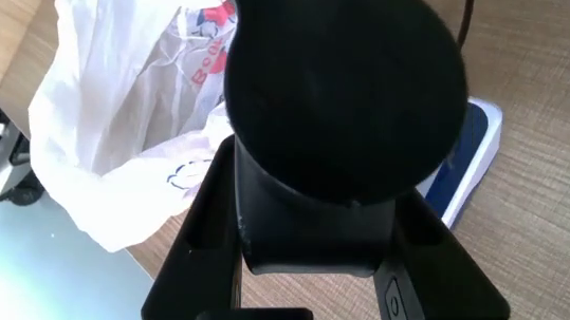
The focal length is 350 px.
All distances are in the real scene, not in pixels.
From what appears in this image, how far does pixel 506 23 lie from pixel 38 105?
41.5 centimetres

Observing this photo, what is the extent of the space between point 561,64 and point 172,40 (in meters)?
0.336

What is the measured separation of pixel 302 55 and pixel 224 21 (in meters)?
0.312

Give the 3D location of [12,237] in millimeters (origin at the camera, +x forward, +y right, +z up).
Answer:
(1674, -1396, -396)

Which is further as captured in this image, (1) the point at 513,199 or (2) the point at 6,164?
(2) the point at 6,164

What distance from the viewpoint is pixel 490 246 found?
0.674 ft

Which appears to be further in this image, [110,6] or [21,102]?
[21,102]

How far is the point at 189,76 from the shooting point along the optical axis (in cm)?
35.2

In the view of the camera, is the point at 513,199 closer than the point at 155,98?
Yes

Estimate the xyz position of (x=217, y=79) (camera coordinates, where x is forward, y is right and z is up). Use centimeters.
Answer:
(32.6, -6.5, 7.7)

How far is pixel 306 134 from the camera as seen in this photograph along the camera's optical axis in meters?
0.060

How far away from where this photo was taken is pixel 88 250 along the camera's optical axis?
1.389m

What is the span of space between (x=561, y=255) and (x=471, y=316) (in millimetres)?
166

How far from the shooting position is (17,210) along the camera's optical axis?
67.29 inches

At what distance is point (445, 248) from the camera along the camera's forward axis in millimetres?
84

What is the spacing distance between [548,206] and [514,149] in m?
0.037

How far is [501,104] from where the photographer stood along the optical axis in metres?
0.221

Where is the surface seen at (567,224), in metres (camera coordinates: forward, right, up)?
(0.193, 0.153, -0.035)

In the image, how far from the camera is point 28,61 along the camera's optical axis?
1.748ft

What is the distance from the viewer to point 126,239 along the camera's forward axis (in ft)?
1.023

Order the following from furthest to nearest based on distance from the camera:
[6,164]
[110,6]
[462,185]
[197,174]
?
[6,164], [110,6], [197,174], [462,185]

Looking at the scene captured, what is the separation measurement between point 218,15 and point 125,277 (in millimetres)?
1209

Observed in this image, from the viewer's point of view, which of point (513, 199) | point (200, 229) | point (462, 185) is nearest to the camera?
point (200, 229)
